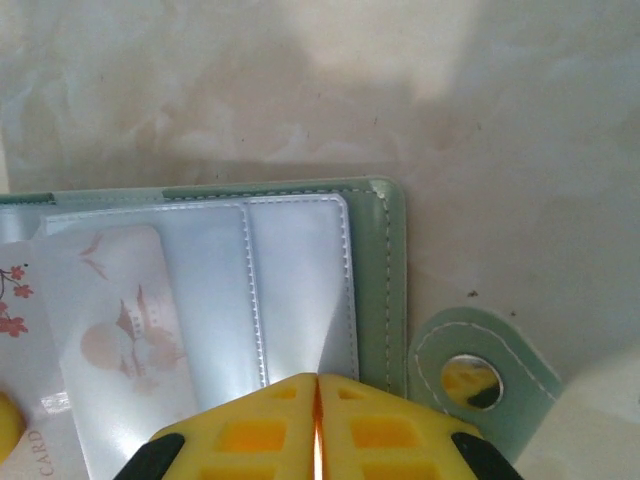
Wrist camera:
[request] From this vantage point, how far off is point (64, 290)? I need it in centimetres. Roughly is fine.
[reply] 9
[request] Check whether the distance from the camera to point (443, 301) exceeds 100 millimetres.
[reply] No.
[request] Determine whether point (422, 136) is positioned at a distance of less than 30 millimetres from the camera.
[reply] No.
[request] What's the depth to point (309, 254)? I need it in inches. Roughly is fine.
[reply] 4
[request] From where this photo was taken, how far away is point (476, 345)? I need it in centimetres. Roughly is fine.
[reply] 8
